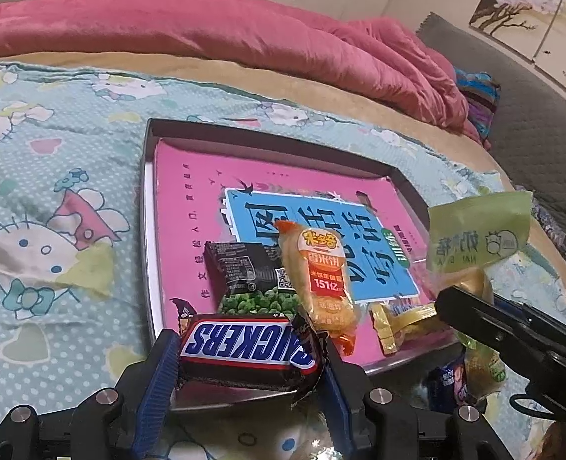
Operator: If I'm looking through this camera, how far away is the spot at (68, 35)? (Unit: centimetres) Answer in JSON.
Robot: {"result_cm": 33.4}
Operator: Estimate how far from the lens the spot at (391, 108) is. (Unit: centimetres) Answer in JSON.
Robot: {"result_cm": 80.1}
Operator: Which one is more distant from the lens: the spot at (314, 332) or the spot at (171, 306)? Answer in JSON.
Robot: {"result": "spot at (171, 306)"}
